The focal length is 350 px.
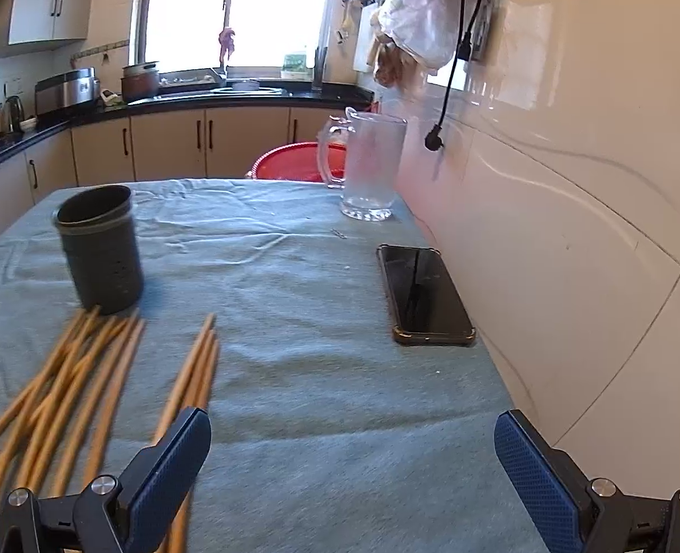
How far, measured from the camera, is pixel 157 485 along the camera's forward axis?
67 millimetres

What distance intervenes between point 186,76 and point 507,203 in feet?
6.63

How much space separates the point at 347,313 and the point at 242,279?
0.377 feet

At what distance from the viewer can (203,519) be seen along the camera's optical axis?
153 millimetres

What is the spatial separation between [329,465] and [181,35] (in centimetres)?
228.1

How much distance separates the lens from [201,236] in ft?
1.36

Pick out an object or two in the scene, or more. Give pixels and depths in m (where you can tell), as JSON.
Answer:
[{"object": "tiled wall", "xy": [616, 173], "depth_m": 0.257}, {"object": "glass pitcher", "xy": [368, 167]}, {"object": "phone", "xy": [425, 295], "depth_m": 0.348}, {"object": "red basket", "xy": [290, 161], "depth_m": 0.960}]

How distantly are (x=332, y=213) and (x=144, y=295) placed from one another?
29.2cm

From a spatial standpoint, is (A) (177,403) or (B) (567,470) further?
(A) (177,403)

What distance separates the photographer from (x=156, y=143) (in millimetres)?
1342

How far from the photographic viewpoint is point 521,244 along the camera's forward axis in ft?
1.40

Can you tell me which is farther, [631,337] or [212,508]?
[631,337]

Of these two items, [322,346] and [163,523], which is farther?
[322,346]

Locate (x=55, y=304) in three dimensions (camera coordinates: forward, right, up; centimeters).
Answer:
(27.9, -30.1, -2.1)

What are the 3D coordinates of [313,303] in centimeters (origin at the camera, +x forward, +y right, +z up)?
(33.2, -2.5, -2.5)

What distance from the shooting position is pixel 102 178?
1.38 metres

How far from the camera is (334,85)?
1719 mm

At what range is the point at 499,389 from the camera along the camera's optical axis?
26.1cm
